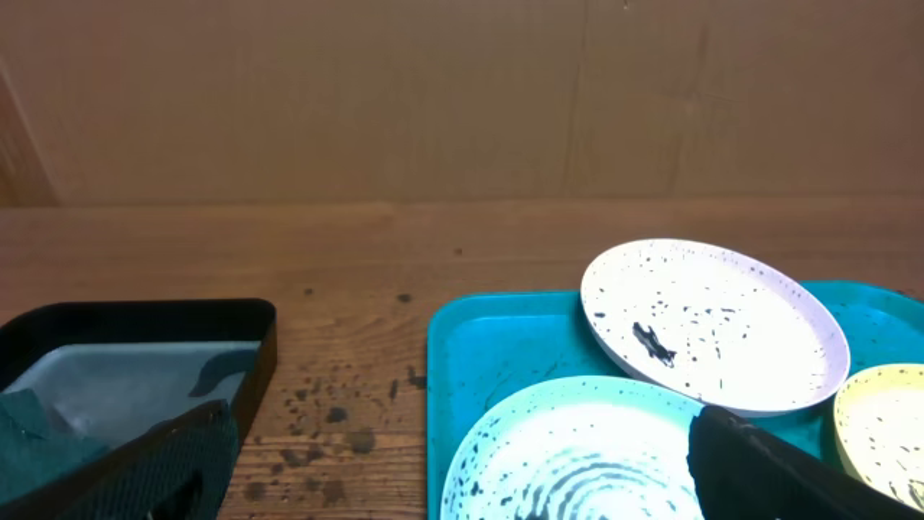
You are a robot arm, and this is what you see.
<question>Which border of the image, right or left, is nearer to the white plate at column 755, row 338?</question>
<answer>right</answer>
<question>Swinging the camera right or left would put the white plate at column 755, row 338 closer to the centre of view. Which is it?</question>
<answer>right</answer>
